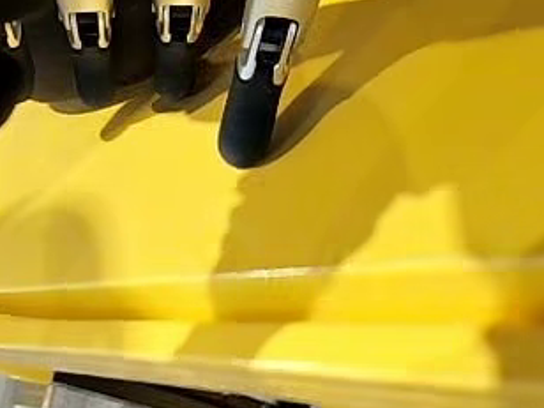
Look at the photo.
[request] Which one is closer to the lens, the spot at pixel column 380, row 401 or the spot at pixel column 113, row 78, in this image?
[reply] the spot at pixel column 380, row 401
[request] Is the spot at pixel column 248, row 129 nearer to the camera than the spot at pixel column 370, row 216, or the other way round?
[reply] the spot at pixel column 370, row 216
[request] Given the spot at pixel column 149, row 29 and the spot at pixel column 454, row 159, return the one farther from the camera.
[reply] the spot at pixel column 149, row 29
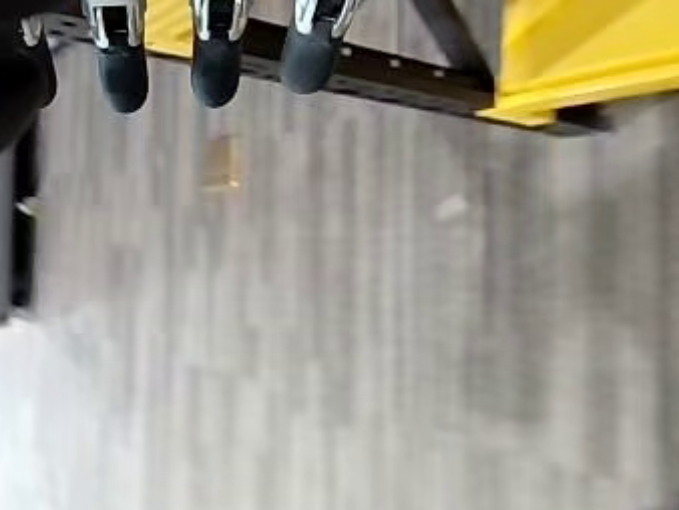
[request] Which one is closer to the lens, the spot at pixel column 561, row 61 or the spot at pixel column 631, row 342, in this image?
[reply] the spot at pixel column 561, row 61
[request] Is the spot at pixel column 633, row 207 nearer to the camera than the spot at pixel column 485, row 117, or the other way round?
[reply] the spot at pixel column 485, row 117
[request] Given the spot at pixel column 406, row 338 and the spot at pixel column 193, row 330, return the one farther from the camera.
[reply] the spot at pixel column 193, row 330
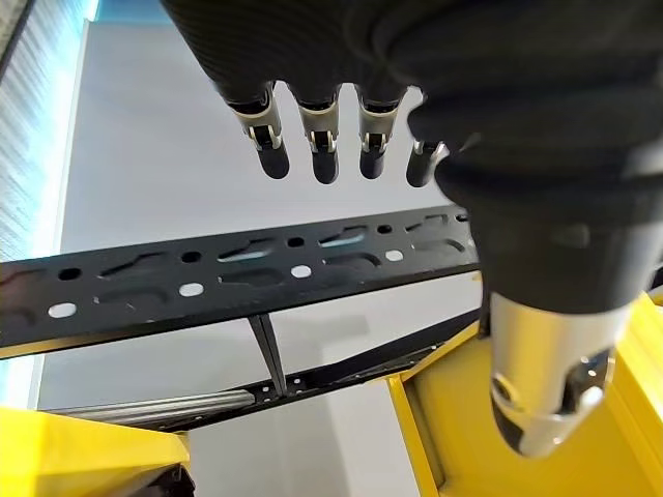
[request] Which one is closer to the lens, the spot at pixel column 626, row 364 or the spot at pixel column 338, row 18, in this image?
[reply] the spot at pixel column 338, row 18
[request] Is the spot at pixel column 585, row 63 nearer to the camera than the spot at pixel column 385, row 123, or the other way round?
[reply] the spot at pixel column 585, row 63
[request] Given the spot at pixel column 362, row 472 and the spot at pixel column 39, row 200, return the one farther from the camera.
[reply] the spot at pixel column 39, row 200
